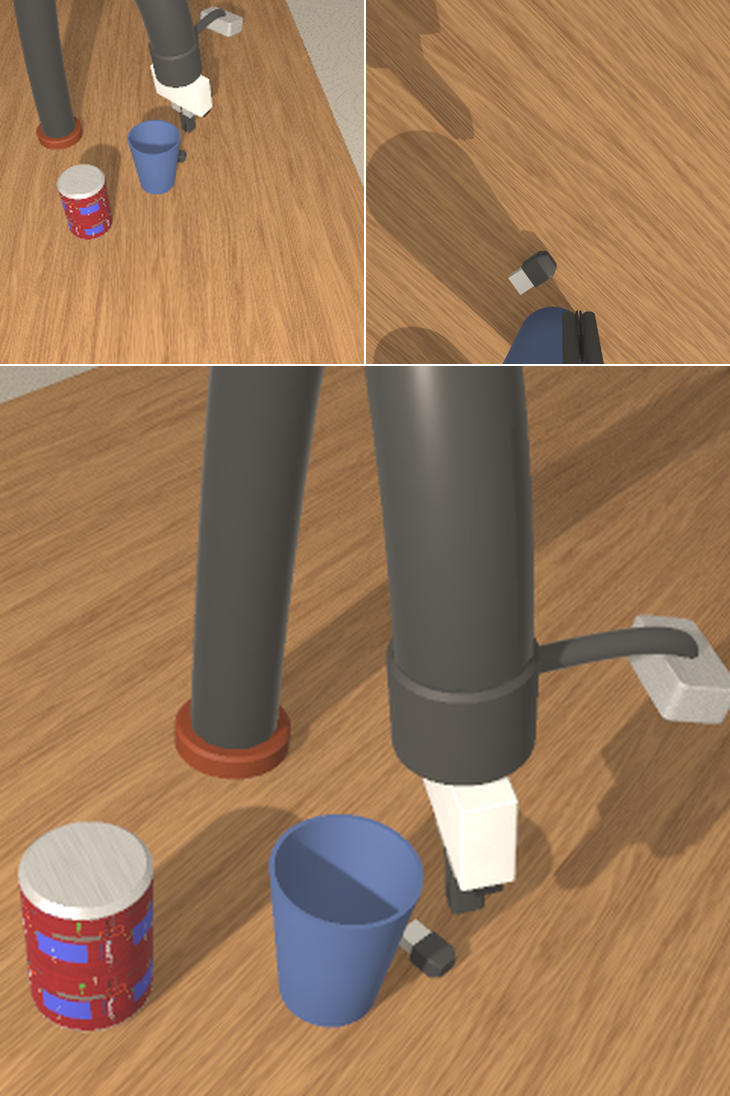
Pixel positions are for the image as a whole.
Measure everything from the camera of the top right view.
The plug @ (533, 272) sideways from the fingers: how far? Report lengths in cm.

3.2 centimeters left

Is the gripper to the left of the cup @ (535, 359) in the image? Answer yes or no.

no

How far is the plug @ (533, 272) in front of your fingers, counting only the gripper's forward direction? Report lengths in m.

roughly 0.077 meters

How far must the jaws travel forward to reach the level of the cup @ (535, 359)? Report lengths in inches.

roughly 0.2 inches

